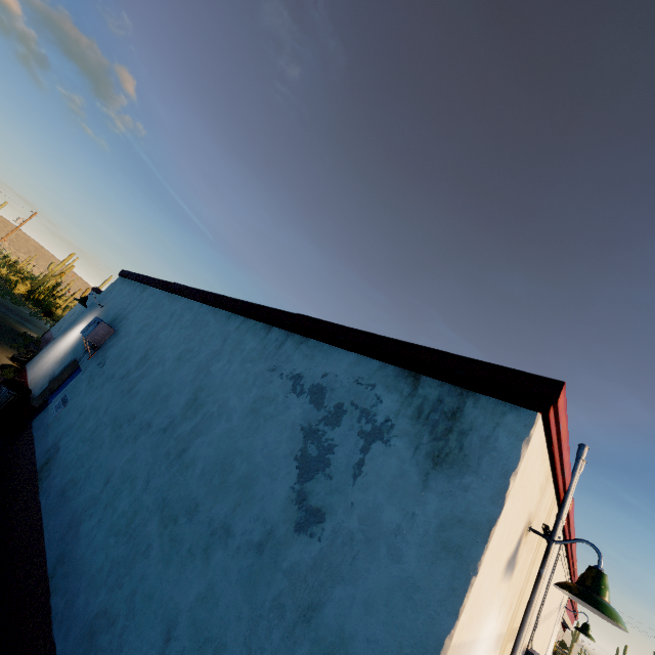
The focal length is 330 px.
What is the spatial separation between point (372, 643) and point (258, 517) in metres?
1.35

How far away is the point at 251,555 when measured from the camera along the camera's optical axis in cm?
283

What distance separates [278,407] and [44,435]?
5883mm

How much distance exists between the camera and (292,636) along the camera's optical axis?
231 centimetres

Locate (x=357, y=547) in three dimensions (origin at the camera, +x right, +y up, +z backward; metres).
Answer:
(0.23, -1.65, -2.46)

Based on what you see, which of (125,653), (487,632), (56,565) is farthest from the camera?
(56,565)

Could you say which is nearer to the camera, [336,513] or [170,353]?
[336,513]

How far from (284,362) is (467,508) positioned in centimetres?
261

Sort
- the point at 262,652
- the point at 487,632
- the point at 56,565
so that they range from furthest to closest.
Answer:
the point at 56,565 > the point at 487,632 > the point at 262,652

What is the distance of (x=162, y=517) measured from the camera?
361 cm

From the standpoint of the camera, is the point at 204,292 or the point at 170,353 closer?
the point at 170,353

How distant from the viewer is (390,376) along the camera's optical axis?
328 cm

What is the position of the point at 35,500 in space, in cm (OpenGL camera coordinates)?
(-459, -272, -514)

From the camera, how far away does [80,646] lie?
3.11 meters

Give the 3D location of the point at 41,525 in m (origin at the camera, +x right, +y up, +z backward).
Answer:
(-4.06, -2.81, -4.64)

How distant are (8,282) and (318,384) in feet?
161

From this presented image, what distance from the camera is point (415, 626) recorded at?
202cm

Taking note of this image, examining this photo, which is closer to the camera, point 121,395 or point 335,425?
point 335,425

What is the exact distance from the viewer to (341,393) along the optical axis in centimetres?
345

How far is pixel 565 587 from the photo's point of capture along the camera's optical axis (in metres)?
2.50

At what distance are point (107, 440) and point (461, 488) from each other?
530 cm

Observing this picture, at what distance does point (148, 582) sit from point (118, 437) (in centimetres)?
257

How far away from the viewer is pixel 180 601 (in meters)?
2.89
